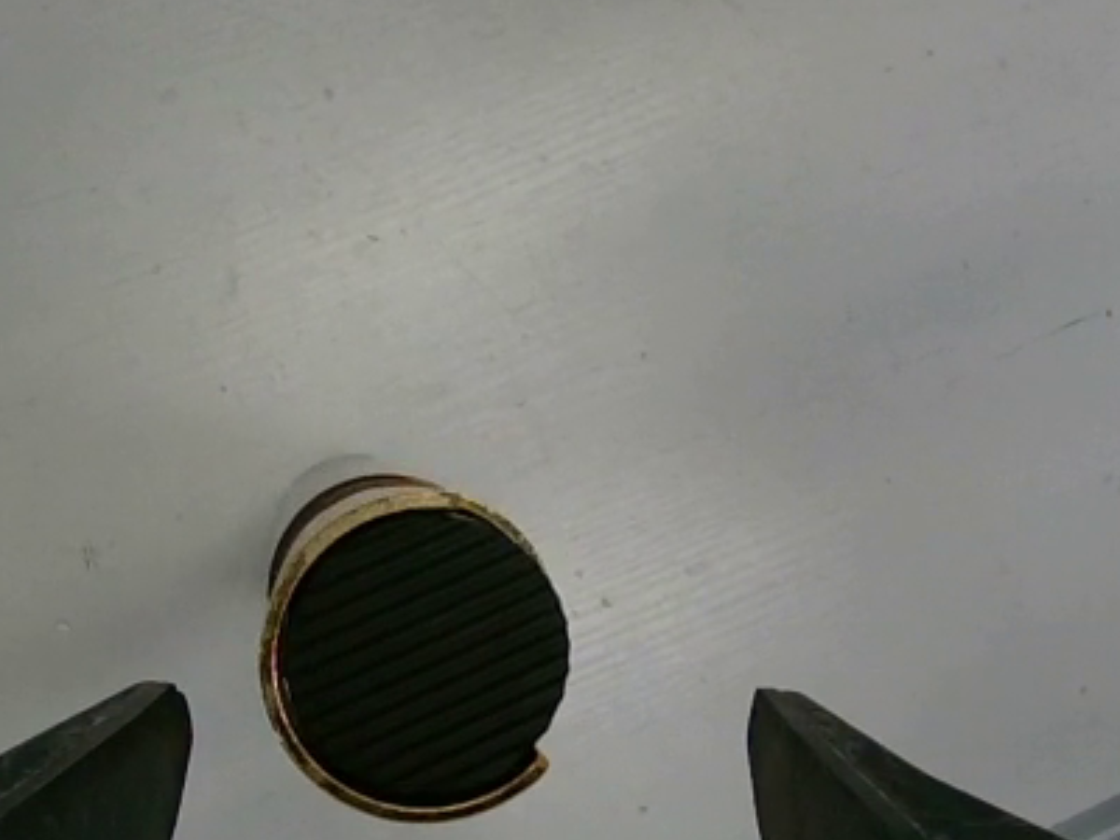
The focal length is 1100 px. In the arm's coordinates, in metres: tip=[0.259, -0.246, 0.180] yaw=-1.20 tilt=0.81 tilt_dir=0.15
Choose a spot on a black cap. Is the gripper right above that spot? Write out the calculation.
Black cap: pixel (427, 625)
Where the gripper would land: (463, 711)
Offset right in the picture ≈ -0.006 m
Offset up in the picture ≈ 0.013 m
Picture right, in the arm's axes = (cos(yaw), sin(yaw)) = (cos(-1.20), sin(-1.20)) = (0.362, -0.932)
Picture up, in the arm's axes = (-sin(yaw), cos(yaw)) = (0.932, 0.362)
Move = offset right · picture right + offset up · picture up = -0.006 · (0.362, -0.932) + 0.013 · (0.932, 0.362) = (0.010, 0.010) m
Goal = tip + move = (0.259, -0.246) + (0.010, 0.010) = (0.269, -0.236) m
Length of the move = √(0.010² + 0.010²) = 0.014 m
Lined up (within 0.02 m)? 0.014 < 0.02, so yes
